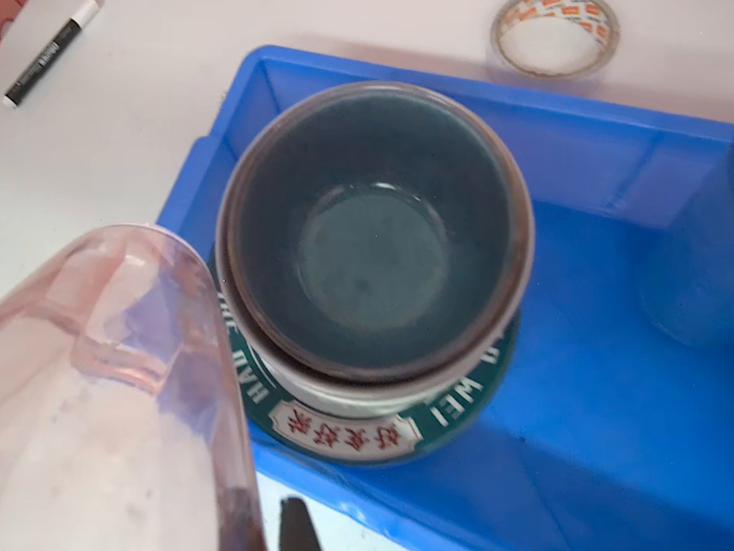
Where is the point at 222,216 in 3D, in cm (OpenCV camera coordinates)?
(-7.7, -2.9, 26.1)

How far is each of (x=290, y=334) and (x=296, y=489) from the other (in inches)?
2.85

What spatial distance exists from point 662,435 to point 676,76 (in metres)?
0.249

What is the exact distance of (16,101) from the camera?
471 millimetres

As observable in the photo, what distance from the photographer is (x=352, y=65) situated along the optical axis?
0.337m

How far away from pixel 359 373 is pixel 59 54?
1.616 feet

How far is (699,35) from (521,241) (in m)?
0.311

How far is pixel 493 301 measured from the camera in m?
0.242

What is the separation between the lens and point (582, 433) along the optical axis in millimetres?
352

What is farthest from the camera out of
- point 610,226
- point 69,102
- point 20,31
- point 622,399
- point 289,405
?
point 20,31

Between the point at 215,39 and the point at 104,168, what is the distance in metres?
0.164

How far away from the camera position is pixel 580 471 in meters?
0.345

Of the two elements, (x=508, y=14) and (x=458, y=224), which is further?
(x=508, y=14)

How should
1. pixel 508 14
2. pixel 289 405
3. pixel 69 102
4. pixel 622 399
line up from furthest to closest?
pixel 69 102 → pixel 508 14 → pixel 622 399 → pixel 289 405

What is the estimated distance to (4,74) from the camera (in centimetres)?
49.2

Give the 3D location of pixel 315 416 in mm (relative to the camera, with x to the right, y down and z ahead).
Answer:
(-34, 81, 325)

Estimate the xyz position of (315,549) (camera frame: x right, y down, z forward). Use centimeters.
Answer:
(-0.9, 3.9, 8.2)

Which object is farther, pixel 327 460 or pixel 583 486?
pixel 583 486

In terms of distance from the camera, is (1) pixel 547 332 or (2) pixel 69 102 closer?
(1) pixel 547 332

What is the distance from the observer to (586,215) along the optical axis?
1.296ft

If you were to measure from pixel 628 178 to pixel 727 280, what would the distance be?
93mm

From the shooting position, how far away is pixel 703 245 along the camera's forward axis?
0.929 feet

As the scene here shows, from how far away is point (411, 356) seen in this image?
246 millimetres
